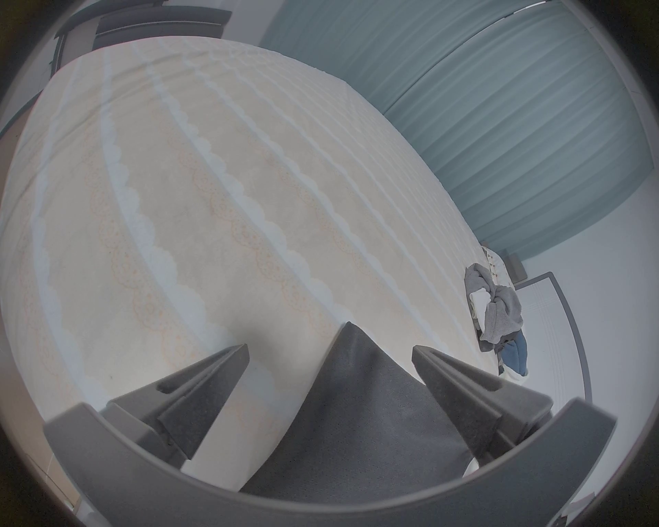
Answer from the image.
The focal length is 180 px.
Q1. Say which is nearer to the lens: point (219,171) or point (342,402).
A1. Point (342,402)

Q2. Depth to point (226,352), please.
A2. 7.4 cm

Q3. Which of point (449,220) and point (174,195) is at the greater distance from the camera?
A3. Point (449,220)

